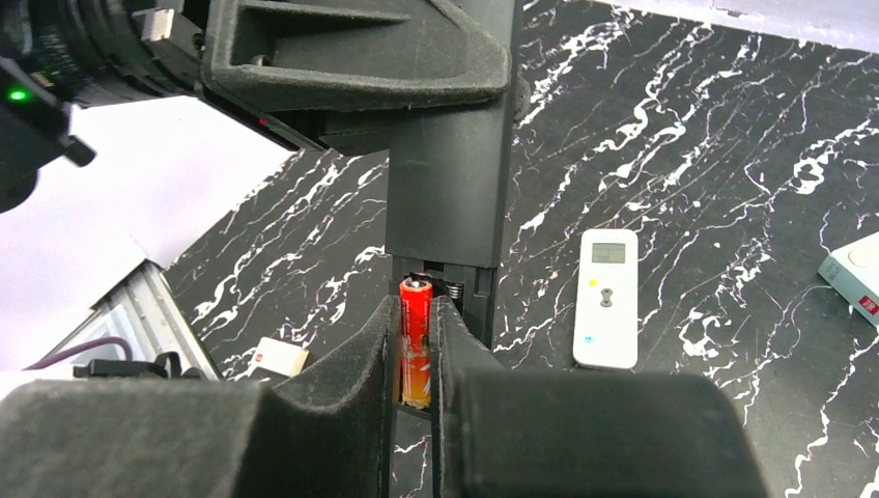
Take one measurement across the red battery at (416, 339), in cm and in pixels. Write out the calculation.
True size ≈ 4.0 cm
Edge pixels: (416, 279), (416, 407)
Apparent size = 407 − 279 = 128 px
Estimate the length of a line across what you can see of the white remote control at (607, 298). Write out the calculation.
True size ≈ 4.8 cm
Edge pixels: (577, 298), (636, 299)
Apparent size = √((636 − 577)² + (299 − 298)²) = 59 px
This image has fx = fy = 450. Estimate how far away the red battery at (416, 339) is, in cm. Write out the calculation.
Depth = focal length × true size ÷ apparent size = 450 × 4.0 ÷ 128 = 14.1 cm
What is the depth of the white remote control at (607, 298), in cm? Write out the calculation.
Depth = focal length × true size ÷ apparent size = 450 × 4.8 ÷ 59 = 36.6 cm
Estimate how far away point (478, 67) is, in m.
0.122
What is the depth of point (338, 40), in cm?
13.2
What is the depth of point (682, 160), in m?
0.461
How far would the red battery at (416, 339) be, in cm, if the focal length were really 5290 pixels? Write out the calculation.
Depth = focal length × true size ÷ apparent size = 5290 × 4.0 ÷ 128 = 165.3 cm
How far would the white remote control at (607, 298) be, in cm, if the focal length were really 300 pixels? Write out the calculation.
Depth = focal length × true size ÷ apparent size = 300 × 4.8 ÷ 59 = 24.4 cm
